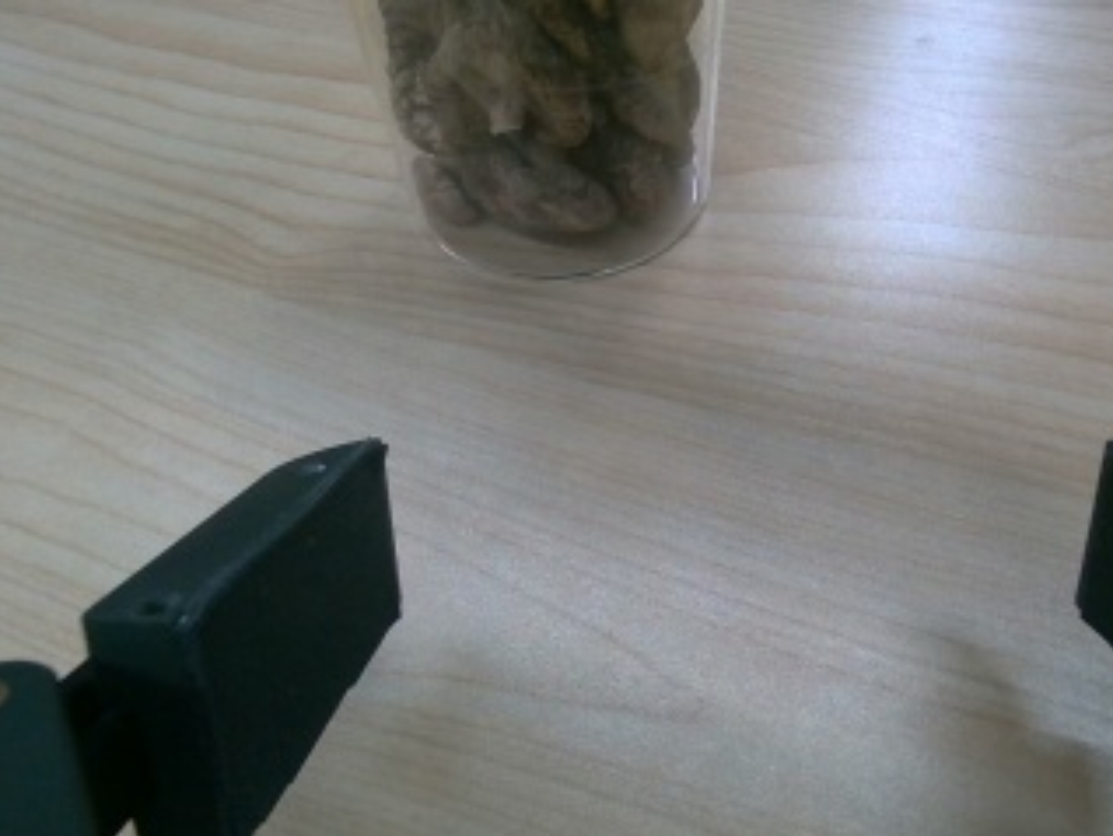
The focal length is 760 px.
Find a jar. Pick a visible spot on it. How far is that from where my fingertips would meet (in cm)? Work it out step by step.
Where the fingertips would meet: pixel (734, 463), depth ≈ 11.2 cm
Jar: pixel (547, 96), depth ≈ 12.1 cm
Forward = object depth − fingertip depth = 12.1 − 11.2 = 0.9 cm
Right of the fingertips ≈ -2.9 cm
Down from the fingertips ≈ -5.8 cm
Distance = √(forward² + right² + down²) = √(0.9² + (-2.9)² + (-5.8)²) = 6.5 cm
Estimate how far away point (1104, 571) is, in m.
0.086
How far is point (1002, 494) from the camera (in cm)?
12.6
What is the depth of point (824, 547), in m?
0.119
